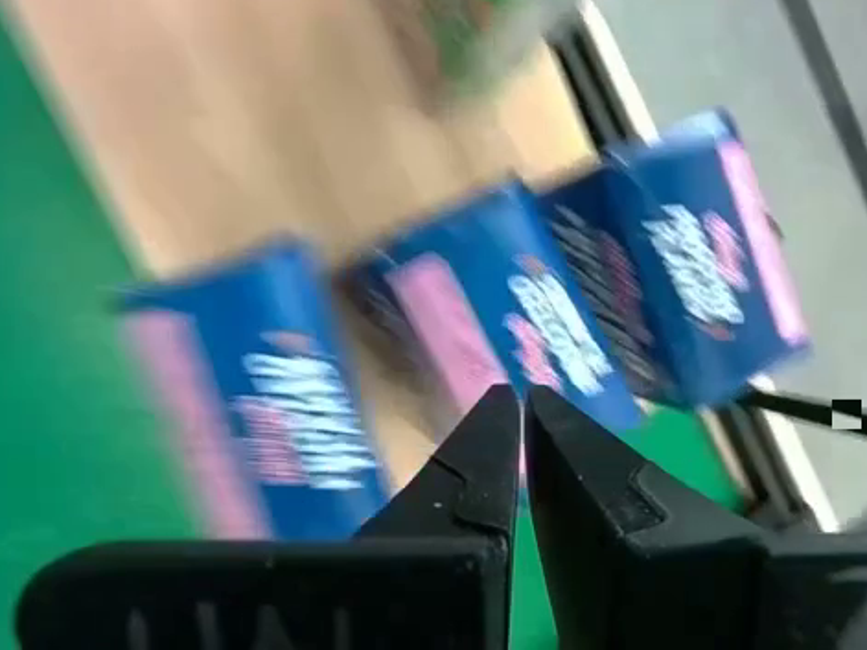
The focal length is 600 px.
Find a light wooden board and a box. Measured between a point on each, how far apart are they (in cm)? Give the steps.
Light wooden board: at (254, 133), depth ~ 23.8 cm
Box: at (665, 234), depth ~ 15.1 cm
Gap in the image plane ~ 14.5 cm
Depth gap = 23.8 - 15.1 = 8.7 cm
Straight-line distance = sqrt(gap in the image plane**2 + depth gap**2) = sqrt(14.5**2 + 8.7**2) = 16.9 cm
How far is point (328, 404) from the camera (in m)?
0.13
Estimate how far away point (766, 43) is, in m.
1.35
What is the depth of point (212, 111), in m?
0.23
